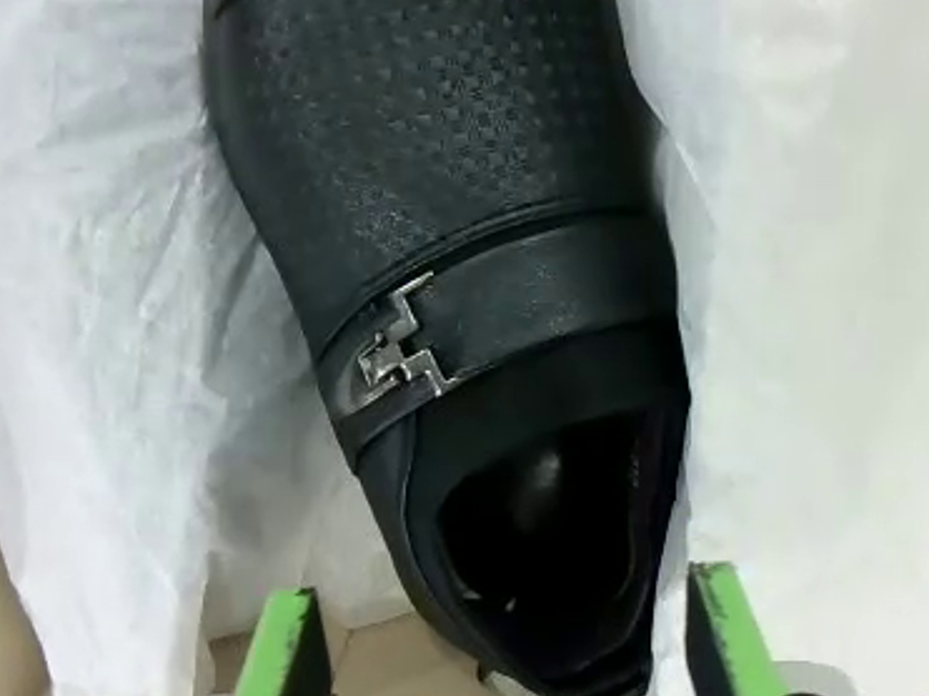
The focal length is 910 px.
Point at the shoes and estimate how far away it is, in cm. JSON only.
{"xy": [444, 153], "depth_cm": 18.9}
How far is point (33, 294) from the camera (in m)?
0.222
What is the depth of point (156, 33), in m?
0.209
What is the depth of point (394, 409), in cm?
19.4
